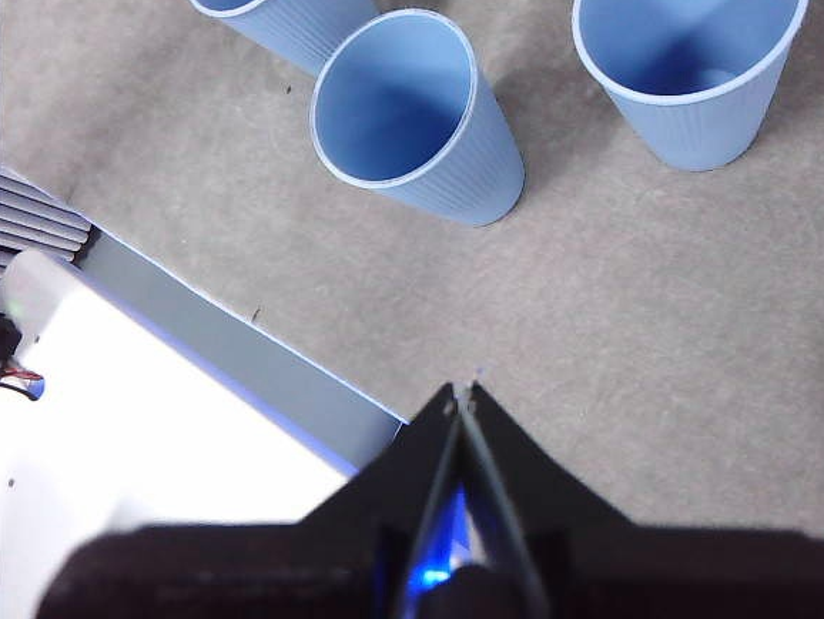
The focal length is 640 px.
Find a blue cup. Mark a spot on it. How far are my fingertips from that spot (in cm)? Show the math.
Where the fingertips would meet: pixel (461, 398), depth ≈ 13.4 cm
Blue cup: pixel (686, 20), depth ≈ 30.3 cm
Ahead = object depth - fingertip depth = 30.3 - 13.4 = 16.9 cm
Right of the fingertips ≈ 10.5 cm
Down from the fingertips ≈ -14.5 cm
Total distance = √(ahead² + right² + down²) = √(16.9² + 10.5² + (-14.5)²) = 24.6 cm
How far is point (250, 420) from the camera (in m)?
0.408
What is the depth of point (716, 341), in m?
0.309
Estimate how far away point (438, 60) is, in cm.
30.7
